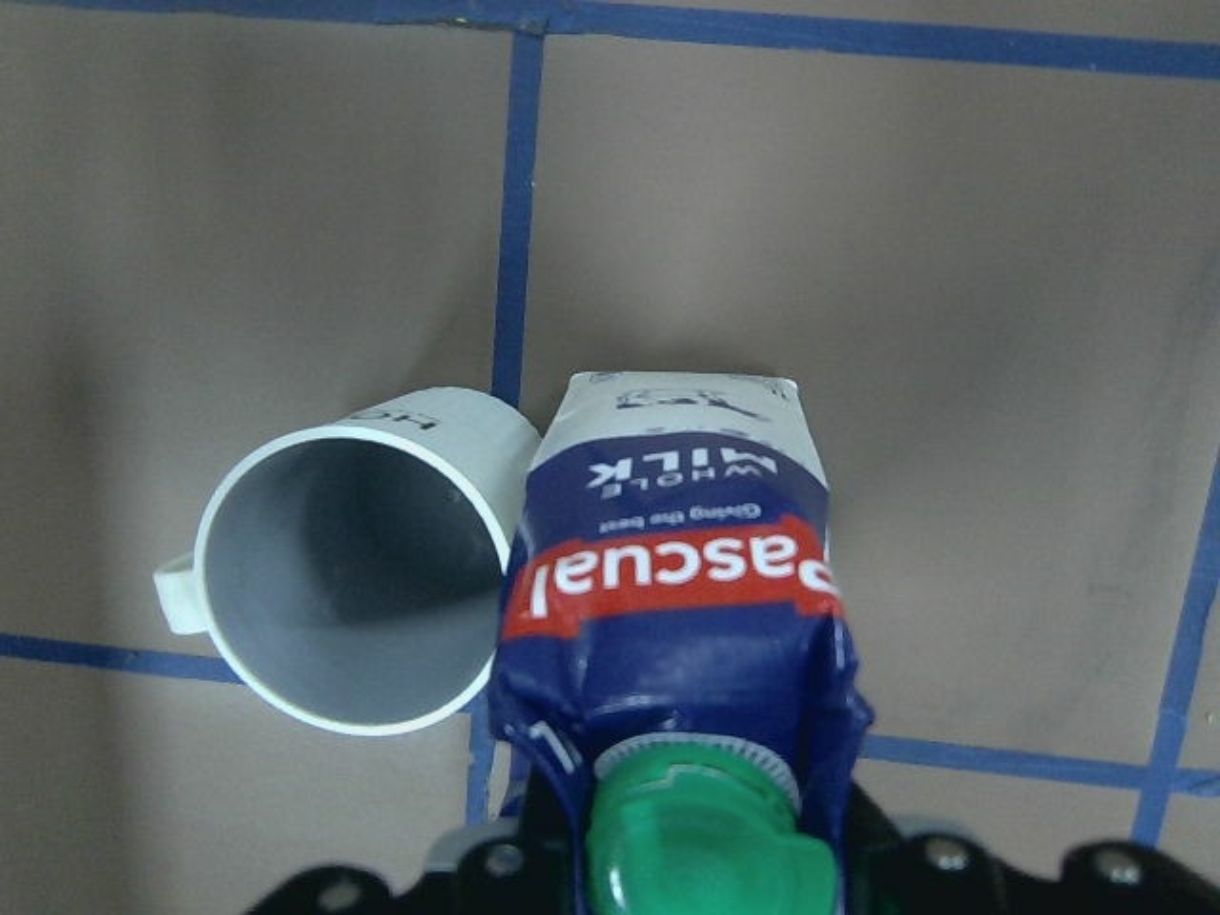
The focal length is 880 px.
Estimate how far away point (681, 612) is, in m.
0.143
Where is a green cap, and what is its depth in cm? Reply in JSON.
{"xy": [692, 828], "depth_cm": 12.4}
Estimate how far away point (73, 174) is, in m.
0.301
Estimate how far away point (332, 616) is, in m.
0.274
